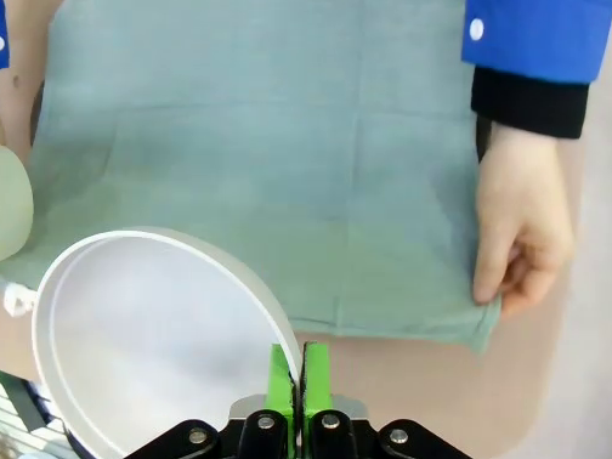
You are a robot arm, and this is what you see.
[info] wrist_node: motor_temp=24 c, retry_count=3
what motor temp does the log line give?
24 c
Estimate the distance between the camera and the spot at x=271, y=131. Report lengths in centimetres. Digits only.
36.6
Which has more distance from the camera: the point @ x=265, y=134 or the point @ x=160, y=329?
point @ x=265, y=134
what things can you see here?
there's a green cloth, a round white container, a pale green rounded object at the left edge, a person's hand and a gripper with green fingers.
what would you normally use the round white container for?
it's normally used for holding things like food or small items.
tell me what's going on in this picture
a gripper with green tips is at the rim of a round white container while a person in blue sleeves holds the corner of a green cloth.
